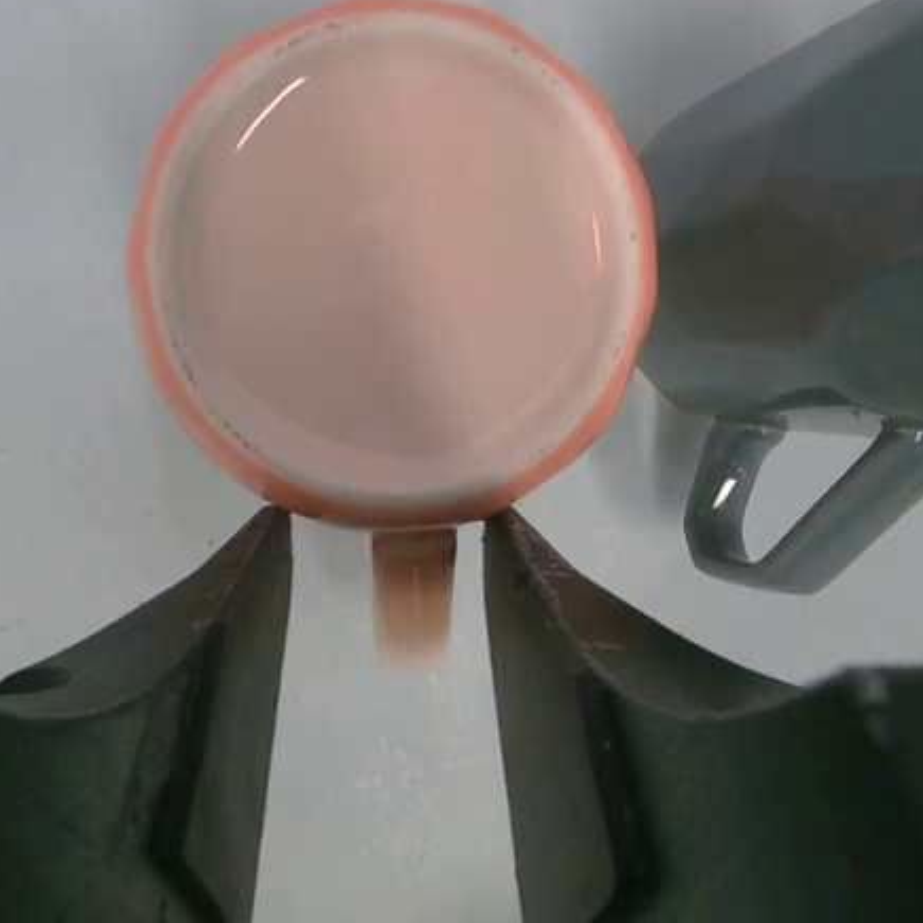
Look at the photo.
Which side of the black mug at pixel (x=862, y=255), left or right in the camera view, faces away from the salmon-pink ceramic mug at pixel (x=392, y=236)?
Answer: Right
In image pixel coordinates, with x growing rightward, does the salmon-pink ceramic mug at pixel (x=392, y=236) have a larger x value than the black mug at pixel (x=862, y=255)?
Answer: No
